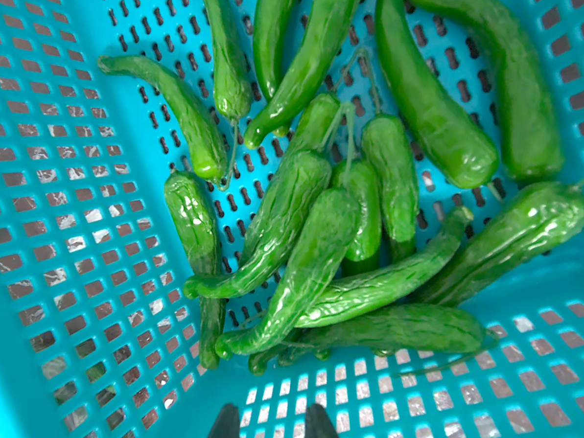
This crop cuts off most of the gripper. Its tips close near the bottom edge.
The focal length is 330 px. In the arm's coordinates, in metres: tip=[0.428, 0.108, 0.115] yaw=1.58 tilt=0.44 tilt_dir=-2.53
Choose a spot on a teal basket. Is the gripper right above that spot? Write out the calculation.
Teal basket: pixel (11, 198)
Where the gripper would land: (307, 332)
Error right in the picture ≈ -0.119 m
Error up in the picture ≈ 0.059 m
Picture right, in the arm's axes = (cos(yaw), sin(yaw)) = (cos(1.58), sin(1.58)) = (-0.009, 1.000)
Picture up, in the arm's axes = (-sin(yaw), cos(yaw)) = (-1.000, -0.009)
Move = error right × picture right + error up × picture up = -0.119 × (-0.009, 1.000) + 0.059 × (-1.000, -0.009) = (-0.058, -0.120) m
New position = tip + move = (0.428, 0.108) + (-0.058, -0.120) = (0.370, -0.012) m
Distance to move = √((-0.058)² + (-0.120)²) = 0.133 m
Lined up (within 0.02 m)? 0.133 ≥ 0.02, so no
